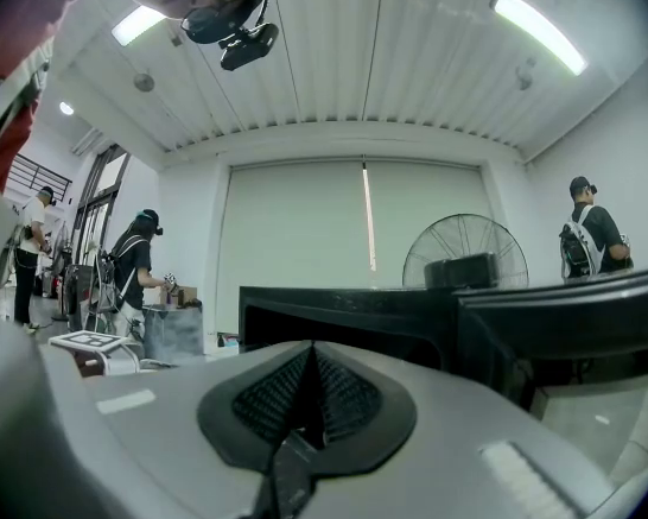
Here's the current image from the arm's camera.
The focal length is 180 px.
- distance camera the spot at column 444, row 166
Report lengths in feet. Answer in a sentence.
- The depth is 6.3 ft.
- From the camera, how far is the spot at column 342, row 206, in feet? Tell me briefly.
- Maybe 6.1 ft.
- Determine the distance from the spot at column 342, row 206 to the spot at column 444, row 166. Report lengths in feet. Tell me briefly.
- Straight line: 4.9 ft.
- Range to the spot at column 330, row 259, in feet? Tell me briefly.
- About 5.9 ft.
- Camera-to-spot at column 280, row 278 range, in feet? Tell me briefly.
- 5.9 ft.
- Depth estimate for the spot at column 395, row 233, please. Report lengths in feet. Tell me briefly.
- Looks like 5.9 ft.
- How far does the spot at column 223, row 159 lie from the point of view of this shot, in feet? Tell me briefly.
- Looks like 6.2 ft.
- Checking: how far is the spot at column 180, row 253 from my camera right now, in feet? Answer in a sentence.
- It's about 5.5 ft away.
